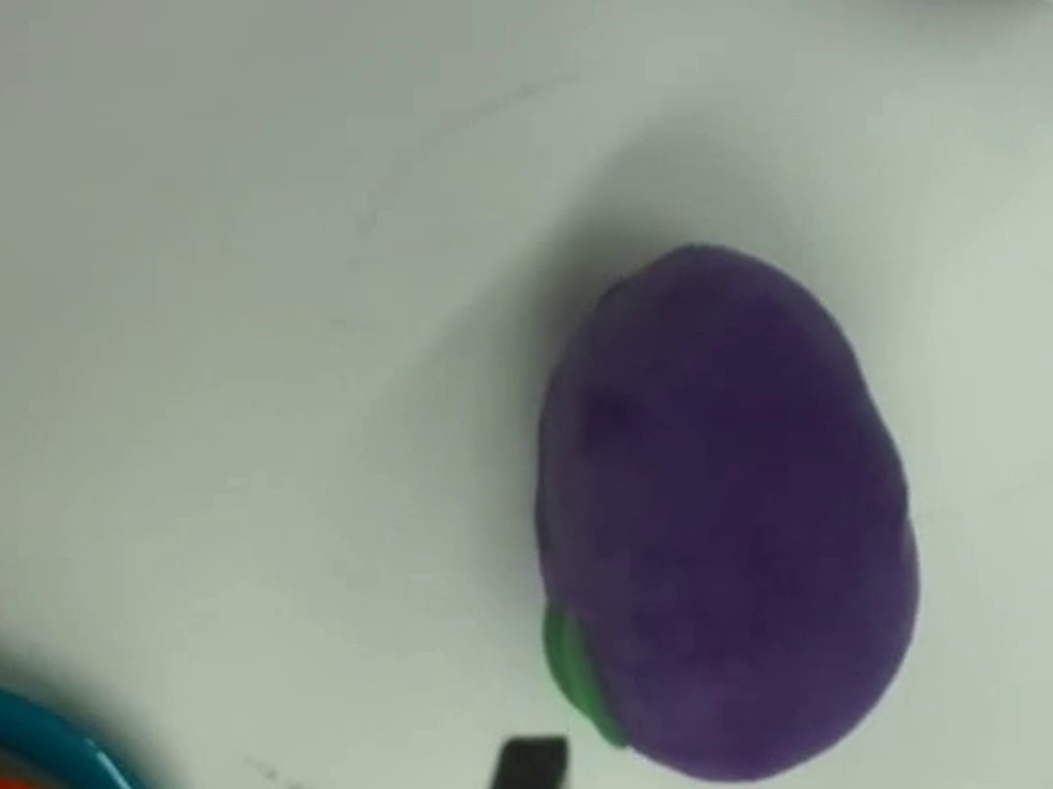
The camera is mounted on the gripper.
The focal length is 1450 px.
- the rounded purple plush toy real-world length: 8.6 centimeters
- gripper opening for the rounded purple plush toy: 5.8 centimeters
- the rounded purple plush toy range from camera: 21.1 centimeters
